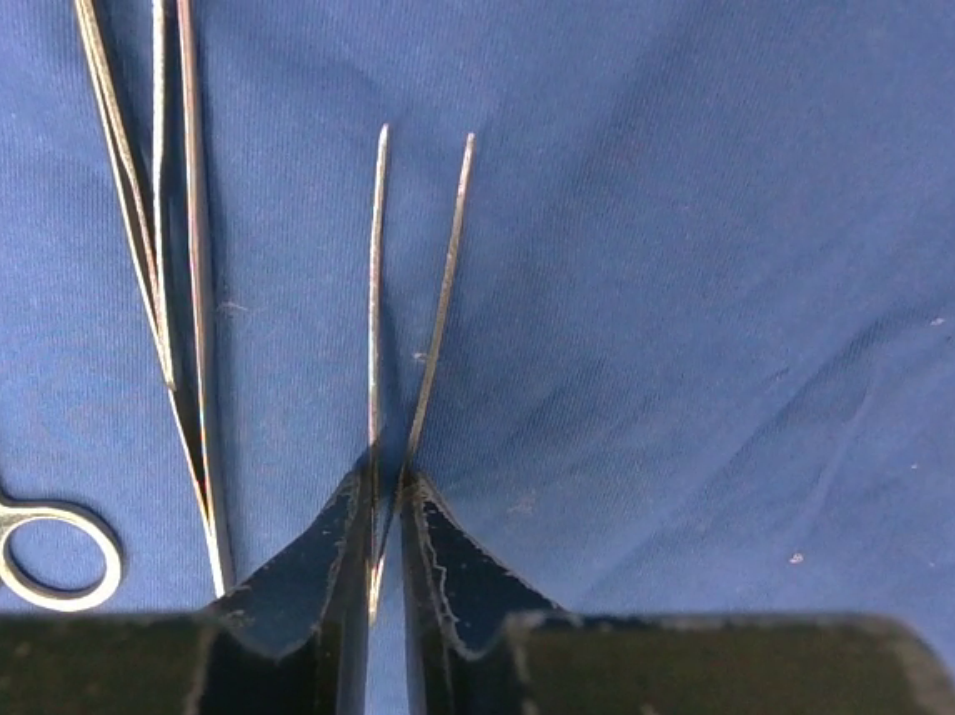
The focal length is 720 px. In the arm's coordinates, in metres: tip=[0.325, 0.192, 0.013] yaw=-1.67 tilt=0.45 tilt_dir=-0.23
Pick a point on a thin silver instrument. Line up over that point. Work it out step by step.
Thin silver instrument: pixel (467, 159)
Going straight down, the gripper lands at: (385, 483)
Gap right in the image ≈ 0.014 m
Gap up in the image ≈ 0.065 m
Image right, in the arm's axes = (cos(yaw), sin(yaw)) = (cos(-1.67), sin(-1.67)) = (-0.099, -0.995)
Image up, in the arm's axes = (-sin(yaw), cos(yaw)) = (0.995, -0.099)
Move = gap right × image right + gap up × image up = 0.014 × (-0.099, -0.995) + 0.065 × (0.995, -0.099) = (0.063, -0.020) m
New position = tip + move = (0.325, 0.192) + (0.063, -0.020) = (0.388, 0.172) m
Length of the move = √(0.063² + (-0.020)²) = 0.066 m
Already lined up (within 0.02 m)? 0.066 ≥ 0.02, so no
